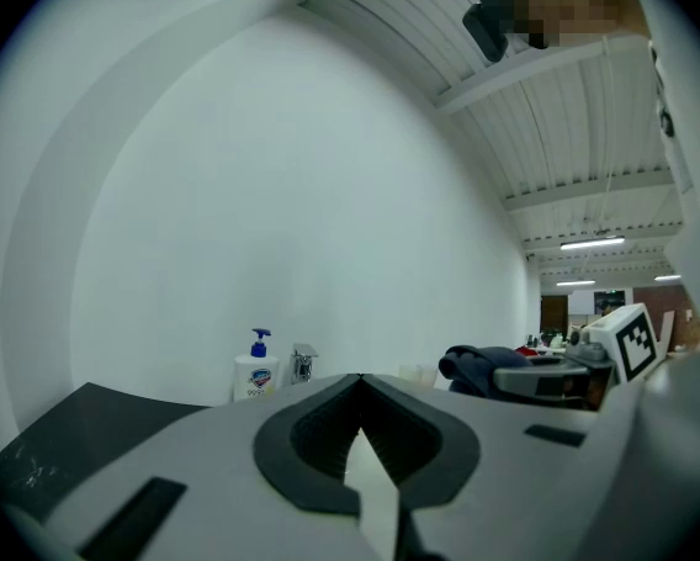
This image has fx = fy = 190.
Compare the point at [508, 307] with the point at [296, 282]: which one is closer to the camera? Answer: the point at [296, 282]
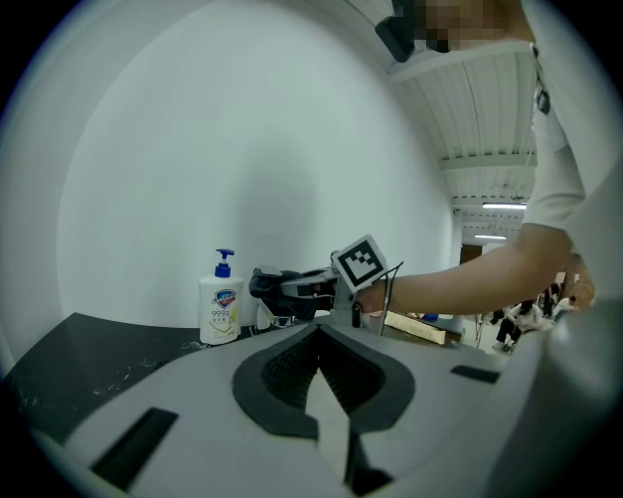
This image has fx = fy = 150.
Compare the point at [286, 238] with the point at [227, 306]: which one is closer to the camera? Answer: the point at [227, 306]
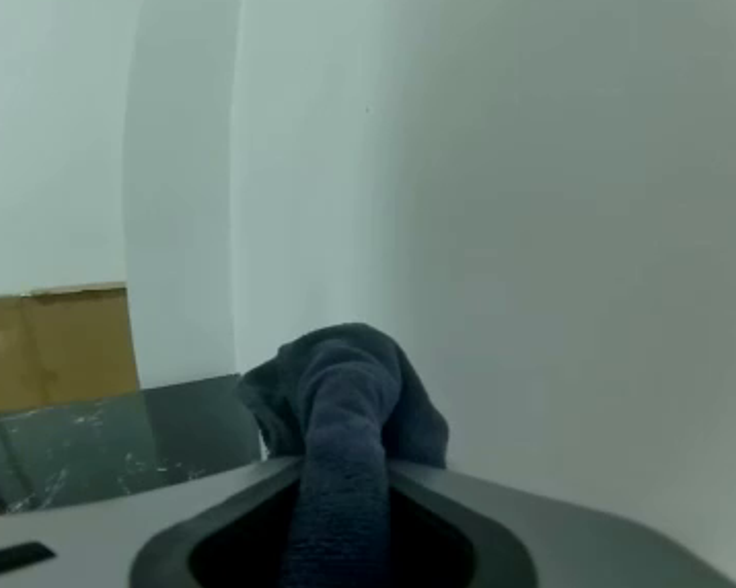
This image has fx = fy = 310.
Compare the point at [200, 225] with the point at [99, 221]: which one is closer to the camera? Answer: the point at [200, 225]
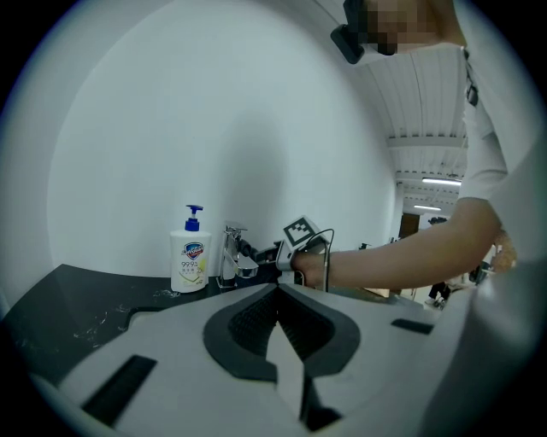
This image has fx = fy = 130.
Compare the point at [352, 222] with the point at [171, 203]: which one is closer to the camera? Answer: the point at [171, 203]
